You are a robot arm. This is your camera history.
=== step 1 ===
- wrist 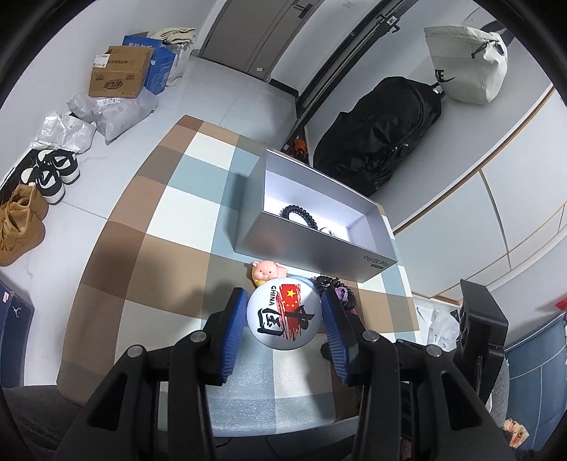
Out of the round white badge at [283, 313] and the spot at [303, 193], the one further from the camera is the spot at [303, 193].
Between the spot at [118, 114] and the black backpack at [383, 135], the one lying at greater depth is the spot at [118, 114].
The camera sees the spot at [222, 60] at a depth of 1.675 meters.
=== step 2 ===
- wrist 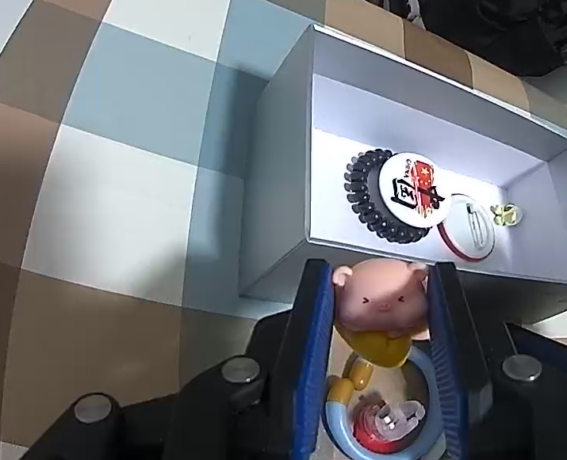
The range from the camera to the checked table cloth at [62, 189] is 0.179 meters.
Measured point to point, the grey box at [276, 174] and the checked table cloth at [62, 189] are 0.086 meters apart.
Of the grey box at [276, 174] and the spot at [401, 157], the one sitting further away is the spot at [401, 157].
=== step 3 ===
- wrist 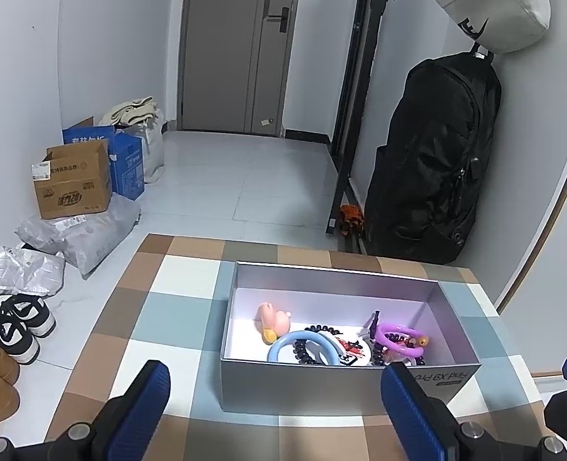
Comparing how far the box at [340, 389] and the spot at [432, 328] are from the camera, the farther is the spot at [432, 328].
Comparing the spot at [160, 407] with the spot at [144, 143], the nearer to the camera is the spot at [160, 407].
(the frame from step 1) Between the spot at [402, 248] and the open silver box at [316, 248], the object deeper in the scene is the spot at [402, 248].
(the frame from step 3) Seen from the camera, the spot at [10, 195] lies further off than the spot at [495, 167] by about 0.276 meters.
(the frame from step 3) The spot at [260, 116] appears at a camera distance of 2.411 meters.
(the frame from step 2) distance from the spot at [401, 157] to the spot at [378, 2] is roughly 0.882 meters
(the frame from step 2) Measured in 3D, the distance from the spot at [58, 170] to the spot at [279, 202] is 0.090 meters.
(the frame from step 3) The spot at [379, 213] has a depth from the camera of 0.642 meters.
